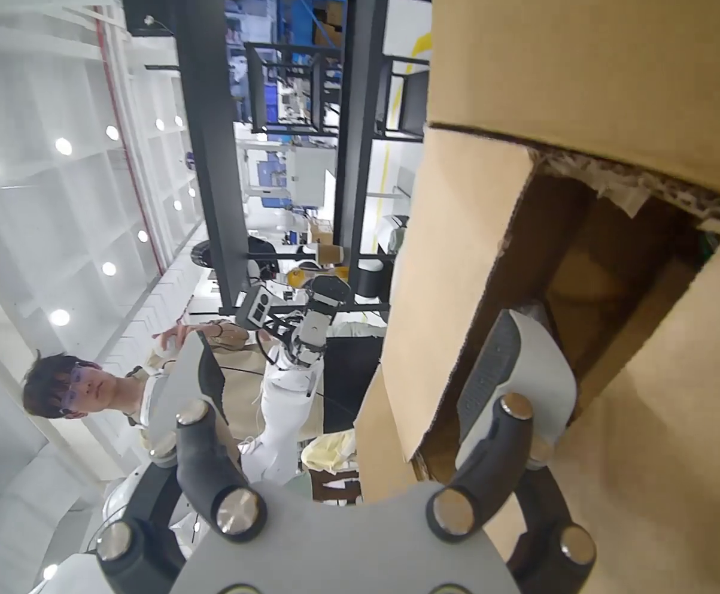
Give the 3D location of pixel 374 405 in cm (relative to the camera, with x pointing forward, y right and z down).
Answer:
(33.8, 1.4, 13.1)

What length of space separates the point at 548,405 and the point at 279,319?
0.437 m

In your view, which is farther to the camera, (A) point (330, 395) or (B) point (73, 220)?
(B) point (73, 220)

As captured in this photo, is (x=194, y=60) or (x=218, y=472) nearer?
(x=218, y=472)

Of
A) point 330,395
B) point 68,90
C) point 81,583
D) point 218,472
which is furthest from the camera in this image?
point 68,90

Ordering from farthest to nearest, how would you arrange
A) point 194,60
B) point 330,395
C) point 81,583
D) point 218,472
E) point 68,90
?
1. point 68,90
2. point 330,395
3. point 194,60
4. point 81,583
5. point 218,472

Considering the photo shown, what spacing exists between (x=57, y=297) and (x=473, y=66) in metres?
4.565

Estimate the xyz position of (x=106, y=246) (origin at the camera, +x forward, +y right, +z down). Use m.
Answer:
(3.780, -3.461, -0.666)

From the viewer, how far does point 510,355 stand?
3.35 inches

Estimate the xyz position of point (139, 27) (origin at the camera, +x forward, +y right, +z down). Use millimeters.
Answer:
(2452, -2064, -2520)

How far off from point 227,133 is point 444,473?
2.526 feet

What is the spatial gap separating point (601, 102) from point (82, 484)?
4888 mm

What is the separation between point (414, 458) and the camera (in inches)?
9.44

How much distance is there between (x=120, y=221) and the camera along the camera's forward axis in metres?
4.070

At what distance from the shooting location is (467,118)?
0.479 feet

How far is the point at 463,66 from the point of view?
0.140 meters

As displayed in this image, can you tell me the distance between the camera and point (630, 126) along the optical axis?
0.240 feet

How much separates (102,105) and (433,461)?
556.1cm

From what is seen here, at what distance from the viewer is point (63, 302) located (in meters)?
3.168

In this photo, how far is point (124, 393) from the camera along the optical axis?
0.801 meters

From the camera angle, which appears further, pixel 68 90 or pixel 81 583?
pixel 68 90

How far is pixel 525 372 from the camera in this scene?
0.080 meters

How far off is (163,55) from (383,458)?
548.1cm
